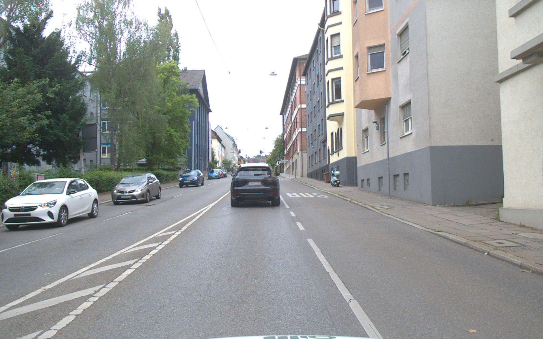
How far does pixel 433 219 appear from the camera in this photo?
13.6 m

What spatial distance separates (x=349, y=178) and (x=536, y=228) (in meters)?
23.4

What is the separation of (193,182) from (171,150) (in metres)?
13.3

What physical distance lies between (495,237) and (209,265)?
6299mm

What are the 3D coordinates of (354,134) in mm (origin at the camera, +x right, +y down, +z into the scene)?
(5871, -2327, 34046)

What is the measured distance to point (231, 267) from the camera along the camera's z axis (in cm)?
749

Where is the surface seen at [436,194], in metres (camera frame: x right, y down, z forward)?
(5.94, 0.98, 16.91)

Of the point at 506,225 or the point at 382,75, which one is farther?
the point at 382,75

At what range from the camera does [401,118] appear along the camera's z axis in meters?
20.7

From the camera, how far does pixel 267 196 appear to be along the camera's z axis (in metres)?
17.2

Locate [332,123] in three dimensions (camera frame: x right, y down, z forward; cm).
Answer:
(503, -365, 4054)

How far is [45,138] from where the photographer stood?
78.7 ft

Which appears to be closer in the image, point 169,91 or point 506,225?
point 506,225

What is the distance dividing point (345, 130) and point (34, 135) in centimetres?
2097

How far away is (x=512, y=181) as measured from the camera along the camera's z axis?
11.8 m

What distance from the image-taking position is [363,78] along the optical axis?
22.5m

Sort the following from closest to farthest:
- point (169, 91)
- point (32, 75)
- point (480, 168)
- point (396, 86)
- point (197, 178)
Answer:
point (480, 168) < point (396, 86) < point (32, 75) < point (197, 178) < point (169, 91)

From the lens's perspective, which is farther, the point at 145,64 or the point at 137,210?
the point at 145,64

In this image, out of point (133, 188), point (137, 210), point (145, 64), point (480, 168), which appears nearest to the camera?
point (480, 168)

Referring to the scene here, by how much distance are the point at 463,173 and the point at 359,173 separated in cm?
1262

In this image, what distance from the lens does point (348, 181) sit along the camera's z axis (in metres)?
33.9

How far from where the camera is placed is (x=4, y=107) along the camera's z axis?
24050 millimetres

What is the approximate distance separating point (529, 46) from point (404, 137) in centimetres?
1074
